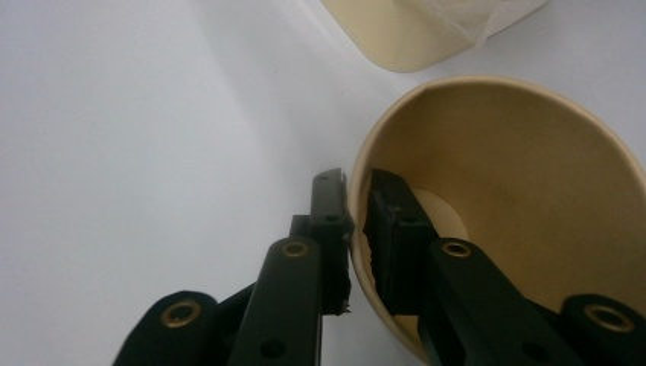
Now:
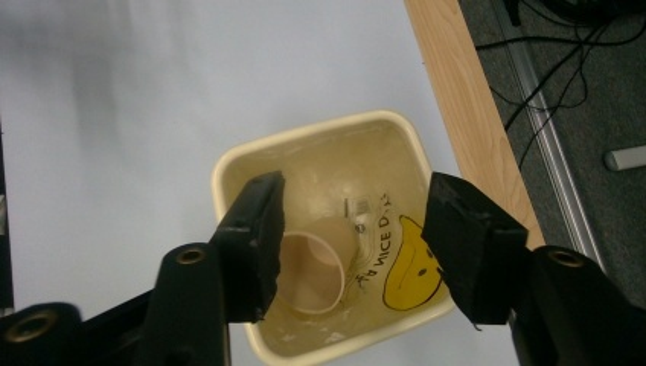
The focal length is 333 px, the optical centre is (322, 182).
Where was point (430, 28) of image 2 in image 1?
out of view
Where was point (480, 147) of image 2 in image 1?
out of view
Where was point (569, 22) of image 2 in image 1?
out of view
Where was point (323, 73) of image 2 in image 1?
out of view
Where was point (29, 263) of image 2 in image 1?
out of view
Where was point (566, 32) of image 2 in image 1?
out of view
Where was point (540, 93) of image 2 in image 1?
out of view
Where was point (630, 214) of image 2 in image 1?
out of view
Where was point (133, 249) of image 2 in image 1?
[102, 23]
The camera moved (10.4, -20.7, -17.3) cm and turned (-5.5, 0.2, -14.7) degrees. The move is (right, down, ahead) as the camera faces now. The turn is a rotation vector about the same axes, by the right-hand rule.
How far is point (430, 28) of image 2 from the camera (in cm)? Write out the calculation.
Match in image 1: out of view, so can't triangulate
Estimated depth ~ 47.0 cm
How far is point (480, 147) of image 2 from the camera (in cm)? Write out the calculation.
Match in image 1: out of view, so can't triangulate
Estimated depth ~ 44.0 cm
